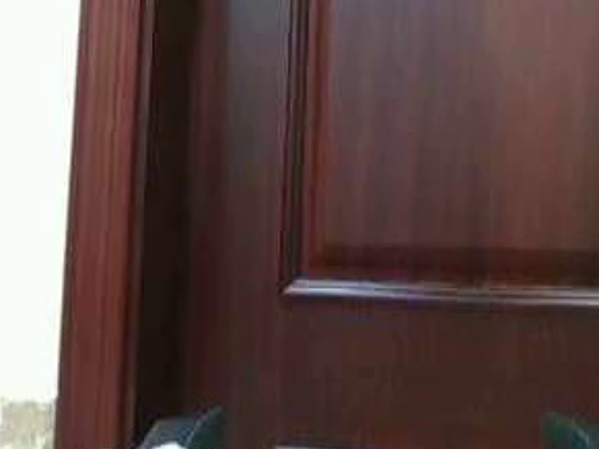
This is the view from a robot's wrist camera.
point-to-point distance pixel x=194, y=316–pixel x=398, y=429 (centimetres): 24.6
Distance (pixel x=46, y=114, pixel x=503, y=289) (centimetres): 49.7
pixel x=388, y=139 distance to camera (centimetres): 72.3
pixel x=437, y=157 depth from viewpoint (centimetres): 70.6
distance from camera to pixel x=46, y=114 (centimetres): 72.7
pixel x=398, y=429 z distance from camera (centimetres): 69.9
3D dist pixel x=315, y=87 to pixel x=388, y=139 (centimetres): 9.4
